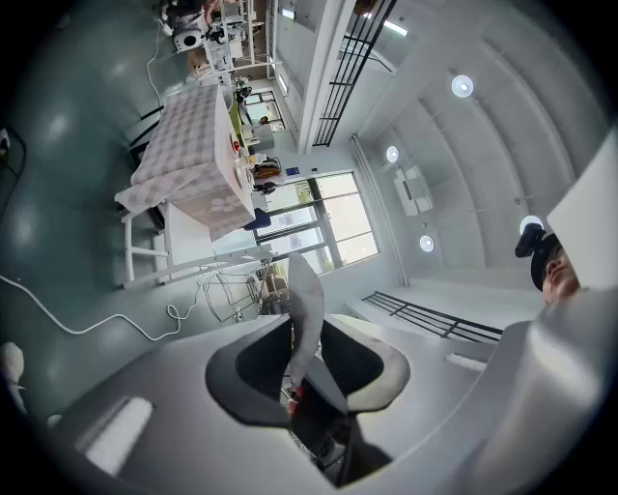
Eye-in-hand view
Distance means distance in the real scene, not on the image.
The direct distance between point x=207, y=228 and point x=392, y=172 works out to 546.5 centimetres.
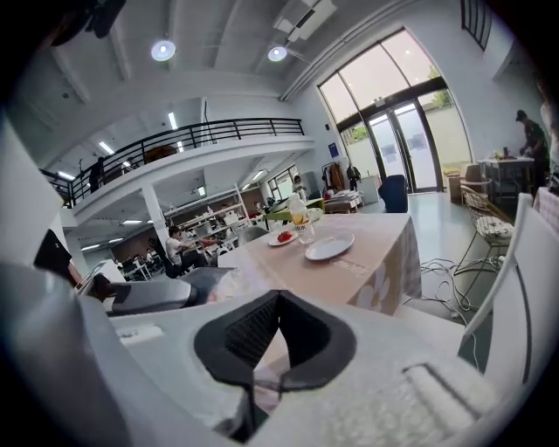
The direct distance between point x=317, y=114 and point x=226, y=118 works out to 292.9 centimetres.
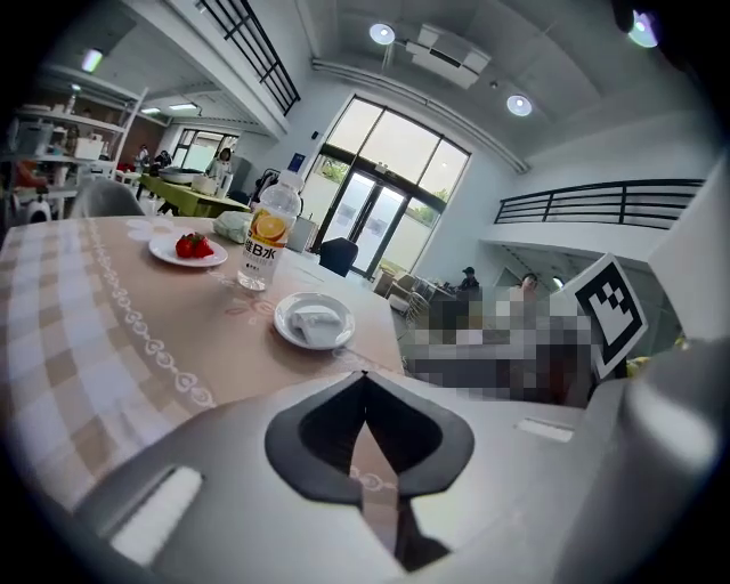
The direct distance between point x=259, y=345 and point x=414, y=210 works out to 430.9 centimetres.
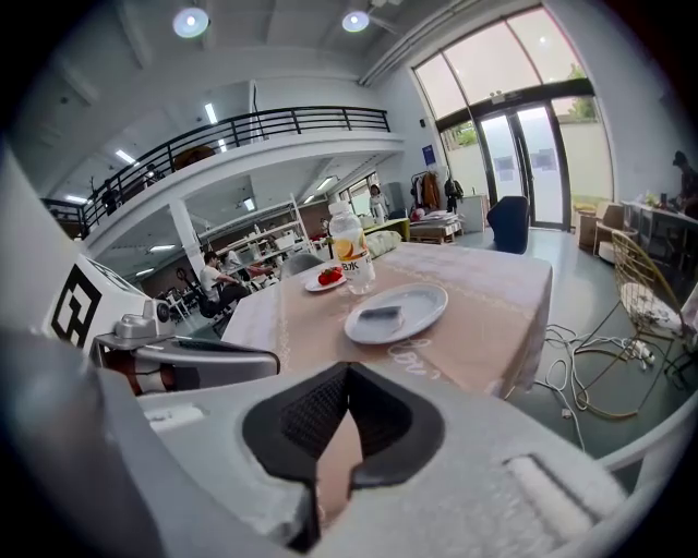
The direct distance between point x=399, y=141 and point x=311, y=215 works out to 324.5 centimetres.
